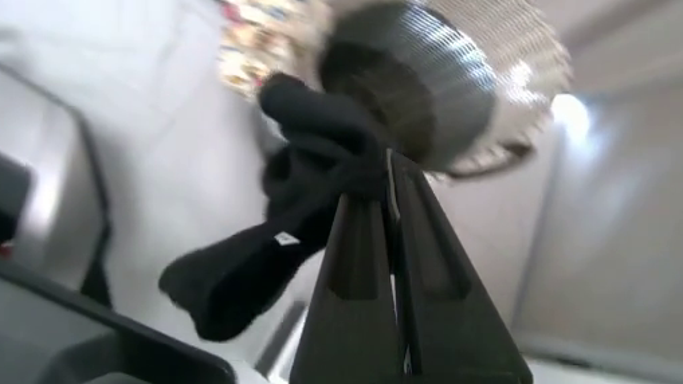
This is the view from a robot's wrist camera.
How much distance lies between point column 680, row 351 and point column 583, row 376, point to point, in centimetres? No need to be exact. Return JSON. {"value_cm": 21}
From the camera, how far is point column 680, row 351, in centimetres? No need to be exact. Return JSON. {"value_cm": 84}
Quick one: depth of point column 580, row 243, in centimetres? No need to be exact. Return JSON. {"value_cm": 114}
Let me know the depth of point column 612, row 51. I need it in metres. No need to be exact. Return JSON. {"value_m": 1.18}
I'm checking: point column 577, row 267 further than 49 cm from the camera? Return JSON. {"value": true}
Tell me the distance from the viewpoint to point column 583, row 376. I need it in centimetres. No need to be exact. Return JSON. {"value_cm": 97}
